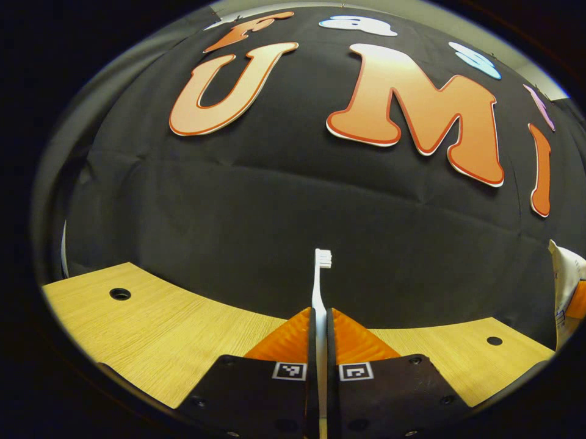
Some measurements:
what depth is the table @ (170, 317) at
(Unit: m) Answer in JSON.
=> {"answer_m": 0.295}
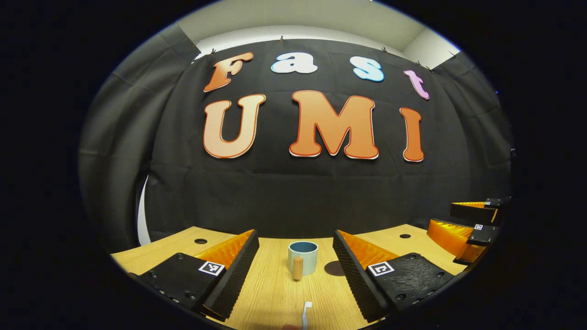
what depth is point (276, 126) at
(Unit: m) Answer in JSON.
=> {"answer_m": 0.591}
